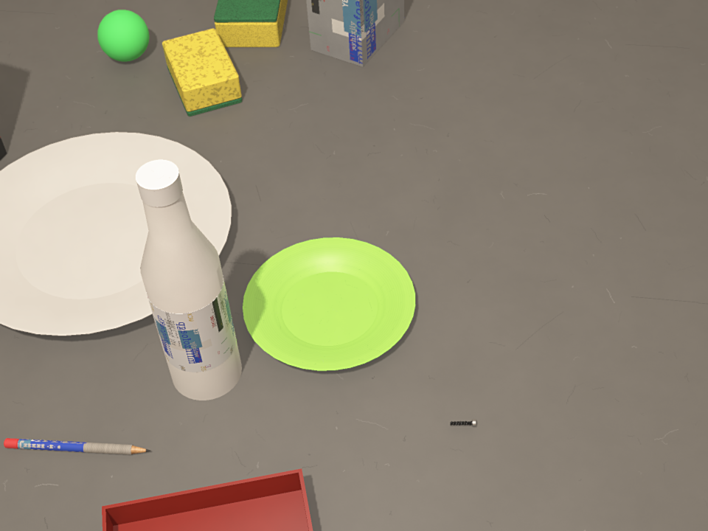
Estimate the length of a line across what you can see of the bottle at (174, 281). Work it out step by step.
Physical size ≈ 5.8 cm
Edge pixels: (146, 290), (220, 268)
Size in pixels = √((220 − 146)² + (290 − 268)²) = 77 px
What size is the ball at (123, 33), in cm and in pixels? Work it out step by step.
Physical size ≈ 5.5 cm
Edge pixels: (123, 9), (123, 60)
Size in pixels = 60 − 9 = 51 px
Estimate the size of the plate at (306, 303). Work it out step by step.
Physical size ≈ 15.1 cm
Edge pixels: (243, 303), (414, 303)
Size in pixels = 414 − 243 = 171 px
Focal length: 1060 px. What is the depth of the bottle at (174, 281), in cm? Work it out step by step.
Distance from the camera = focal length × physical size ÷ size in pixels = 1060 × 5.8 ÷ 77 = 79.8 cm
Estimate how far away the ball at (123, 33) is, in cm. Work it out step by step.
Distance from the camera = focal length × physical size ÷ size in pixels = 1060 × 5.5 ÷ 51 = 114.3 cm
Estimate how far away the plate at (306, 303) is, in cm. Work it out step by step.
Distance from the camera = focal length × physical size ÷ size in pixels = 1060 × 15.1 ÷ 171 = 93.6 cm
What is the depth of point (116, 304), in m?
0.950
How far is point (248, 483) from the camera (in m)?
0.803
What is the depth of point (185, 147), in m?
1.069
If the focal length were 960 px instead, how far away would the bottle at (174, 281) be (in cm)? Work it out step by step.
Distance from the camera = focal length × physical size ÷ size in pixels = 960 × 5.8 ÷ 77 = 72.3 cm
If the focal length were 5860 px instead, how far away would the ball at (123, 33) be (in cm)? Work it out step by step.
Distance from the camera = focal length × physical size ÷ size in pixels = 5860 × 5.5 ÷ 51 = 632.0 cm
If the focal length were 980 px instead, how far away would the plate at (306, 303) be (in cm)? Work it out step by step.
Distance from the camera = focal length × physical size ÷ size in pixels = 980 × 15.1 ÷ 171 = 86.5 cm
